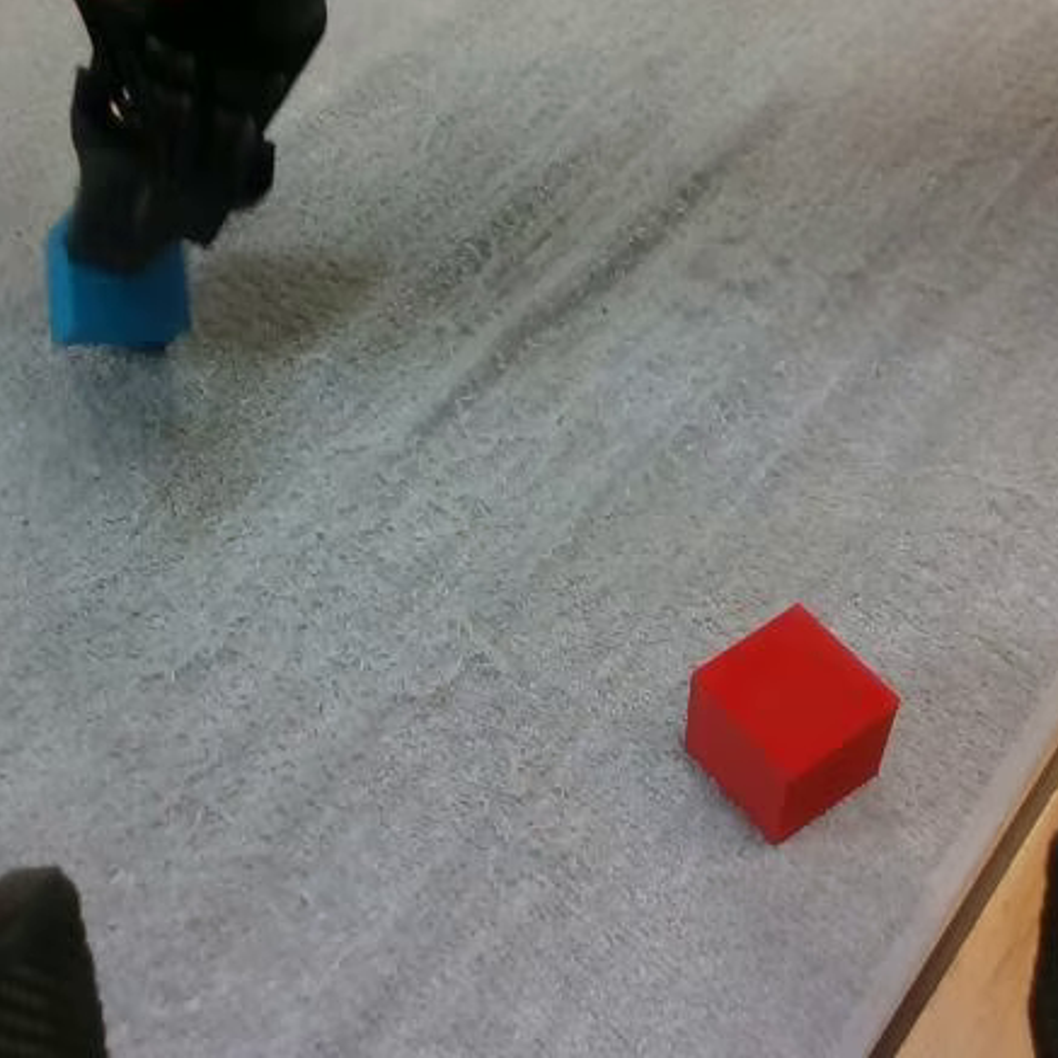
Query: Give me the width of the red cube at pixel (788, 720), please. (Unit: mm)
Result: 53 mm
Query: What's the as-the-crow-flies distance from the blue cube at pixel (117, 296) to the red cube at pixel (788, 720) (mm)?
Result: 263 mm
